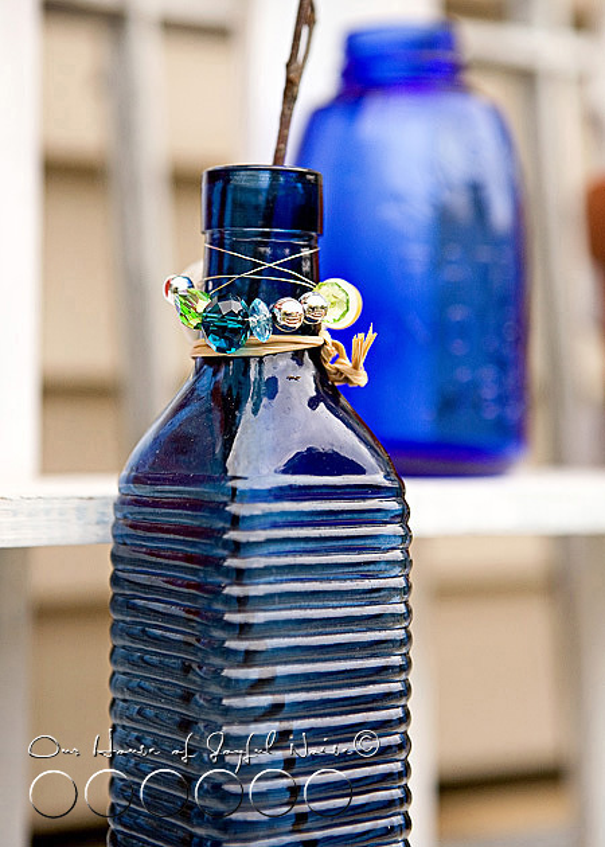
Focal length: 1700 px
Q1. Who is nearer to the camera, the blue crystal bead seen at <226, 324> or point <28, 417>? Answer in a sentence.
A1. The blue crystal bead seen at <226, 324> is nearer.

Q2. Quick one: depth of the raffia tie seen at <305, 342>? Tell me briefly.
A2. About 18.7 inches from the camera.

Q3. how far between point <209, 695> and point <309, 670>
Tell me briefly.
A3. Around 1.1 inches.

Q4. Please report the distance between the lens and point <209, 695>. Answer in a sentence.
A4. It's roughly 17.8 inches from the lens.

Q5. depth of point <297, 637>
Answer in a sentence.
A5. The camera is 17.9 inches from point <297, 637>.

